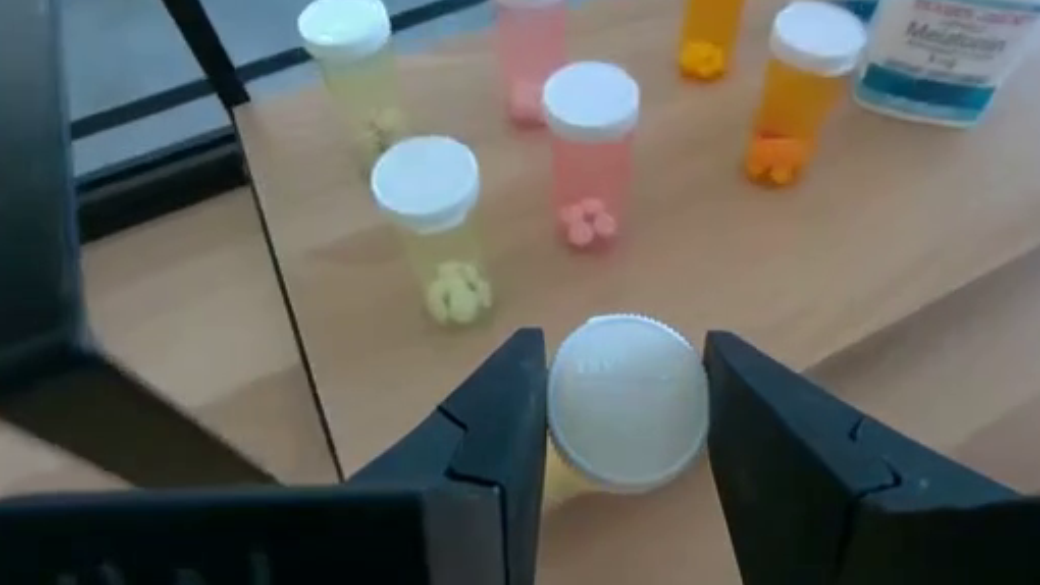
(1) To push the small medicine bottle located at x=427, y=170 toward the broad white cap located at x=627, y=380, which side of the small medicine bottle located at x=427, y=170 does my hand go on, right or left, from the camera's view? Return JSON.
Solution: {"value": "left"}
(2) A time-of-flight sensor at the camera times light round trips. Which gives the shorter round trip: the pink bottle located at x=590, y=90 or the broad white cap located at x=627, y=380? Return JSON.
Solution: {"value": "the broad white cap"}
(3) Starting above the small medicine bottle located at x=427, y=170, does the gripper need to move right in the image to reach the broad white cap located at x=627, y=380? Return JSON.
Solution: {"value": "yes"}
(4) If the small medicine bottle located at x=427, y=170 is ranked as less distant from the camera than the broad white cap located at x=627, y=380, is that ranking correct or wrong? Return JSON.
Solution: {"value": "wrong"}
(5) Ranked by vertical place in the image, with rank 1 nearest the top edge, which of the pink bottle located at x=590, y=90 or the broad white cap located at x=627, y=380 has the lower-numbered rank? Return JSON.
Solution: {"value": "the pink bottle"}
